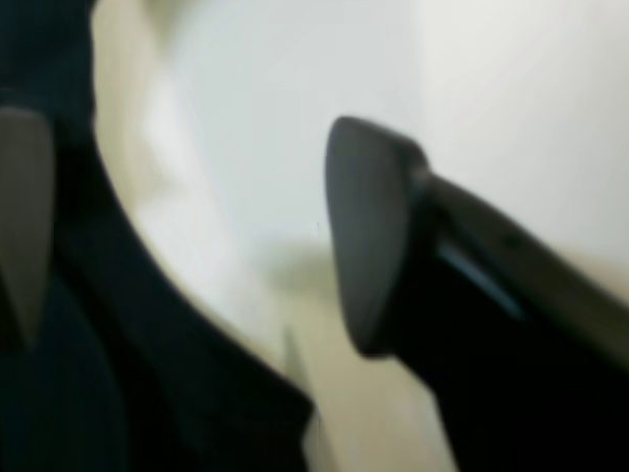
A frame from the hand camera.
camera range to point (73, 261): 137 mm
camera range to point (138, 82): 171 mm
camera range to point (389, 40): 192 mm
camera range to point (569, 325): 68 mm
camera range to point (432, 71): 192 mm
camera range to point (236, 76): 178 mm
